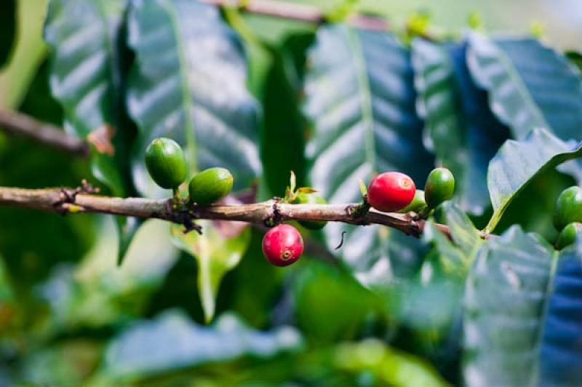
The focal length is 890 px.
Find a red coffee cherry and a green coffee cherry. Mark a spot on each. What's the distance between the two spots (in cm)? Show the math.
Red coffee cherry: pixel (391, 191), depth ~ 23.9 cm
Green coffee cherry: pixel (166, 163), depth ~ 26.2 cm
Difference in the image plane ~ 6.4 cm
Depth difference = 26.2 - 23.9 = 2.3 cm
Total distance = sqrt(difference in the image plane**2 + depth difference**2) = sqrt(6.4**2 + 2.3**2) = 6.8 cm
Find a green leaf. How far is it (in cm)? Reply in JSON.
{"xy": [361, 134], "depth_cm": 36.7}
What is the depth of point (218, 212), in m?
0.251
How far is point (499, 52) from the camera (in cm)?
39.5
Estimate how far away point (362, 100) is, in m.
0.378
